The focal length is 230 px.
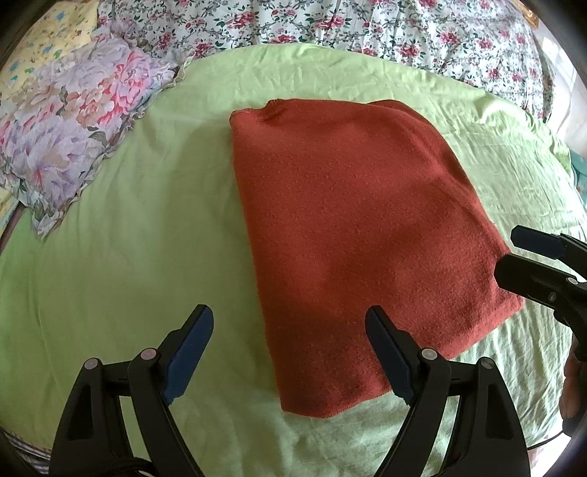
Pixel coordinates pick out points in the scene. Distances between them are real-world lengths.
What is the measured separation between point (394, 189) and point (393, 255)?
2.25 inches

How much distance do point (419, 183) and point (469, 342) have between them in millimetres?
137

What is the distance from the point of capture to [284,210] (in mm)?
160

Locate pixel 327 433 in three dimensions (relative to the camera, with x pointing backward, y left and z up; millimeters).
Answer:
(-116, -25, -132)

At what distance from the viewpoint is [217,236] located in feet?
0.60

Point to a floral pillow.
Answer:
(69,121)

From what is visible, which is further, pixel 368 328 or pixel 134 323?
pixel 134 323

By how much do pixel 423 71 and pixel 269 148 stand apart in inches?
17.14

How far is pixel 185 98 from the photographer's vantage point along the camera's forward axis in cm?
28.0

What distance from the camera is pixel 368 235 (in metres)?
0.15

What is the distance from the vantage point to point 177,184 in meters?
0.21

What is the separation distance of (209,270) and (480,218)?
0.778 feet

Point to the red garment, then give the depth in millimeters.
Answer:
[352,228], 154 millimeters

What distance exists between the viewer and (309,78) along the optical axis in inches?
11.48

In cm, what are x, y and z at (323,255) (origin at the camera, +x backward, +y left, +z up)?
(-14.5, -2.1, -0.7)

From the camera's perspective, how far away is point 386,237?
150 mm

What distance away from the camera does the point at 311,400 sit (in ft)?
0.35

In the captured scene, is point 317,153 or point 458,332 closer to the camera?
point 458,332

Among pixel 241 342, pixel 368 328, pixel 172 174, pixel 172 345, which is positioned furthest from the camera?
pixel 172 174
